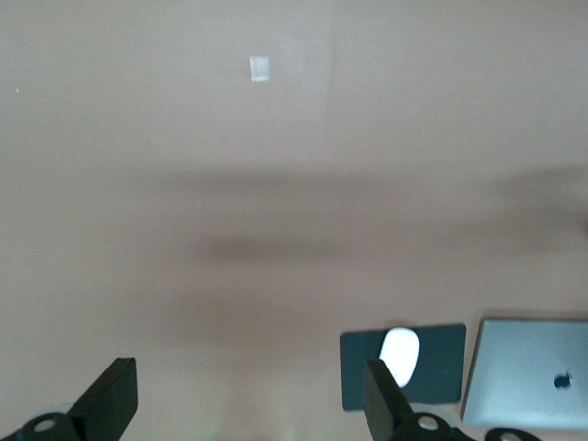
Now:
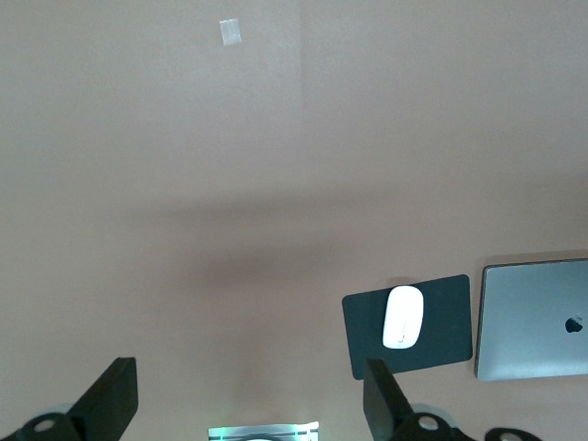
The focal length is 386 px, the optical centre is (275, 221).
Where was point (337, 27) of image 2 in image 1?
[366, 74]
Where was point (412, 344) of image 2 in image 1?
[404, 384]
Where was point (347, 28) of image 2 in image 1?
[376, 76]
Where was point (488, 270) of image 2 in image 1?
[485, 322]
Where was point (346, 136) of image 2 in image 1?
[362, 180]
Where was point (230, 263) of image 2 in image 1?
[235, 290]
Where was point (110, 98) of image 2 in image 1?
[134, 120]
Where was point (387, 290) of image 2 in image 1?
[385, 331]
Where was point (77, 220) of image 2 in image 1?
[89, 234]
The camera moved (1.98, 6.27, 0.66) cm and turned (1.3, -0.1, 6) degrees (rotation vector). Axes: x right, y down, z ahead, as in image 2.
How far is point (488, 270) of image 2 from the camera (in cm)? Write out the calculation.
Match in image 1: (485, 322)
Lens distortion: small
With the camera's turn undone = (485, 322) rotated by (-1.3, 0.1, -6) degrees = (497, 309)
Disparity in y = 309 - 270 = 39 px
Pixels from centre = 309 - 221 = 88 px
Depth = (focal length × move down - pixels from centre × move ahead) / disparity = (386 × 6.27 - 88 × 0.66) / 39 = (2420.22 - 58.08) / 39 = 2362.14 / 39 = 60.6 cm
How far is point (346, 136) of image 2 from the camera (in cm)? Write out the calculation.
Match in image 1: (362, 180)
Lens distortion: small
With the camera's turn undone = (362, 180) rotated by (-1.3, 0.1, -6) degrees = (358, 180)
Disparity in y = 180 - 136 = 44 px
Pixels from centre = 180 - 221 = -41 px
Depth = (focal length × move down - pixels from centre × move ahead) / disparity = (386 × 6.27 - (-41) × 0.66) / 44 = (2420.22 - (-27.06)) / 44 = 2447.28 / 44 = 55.6 cm
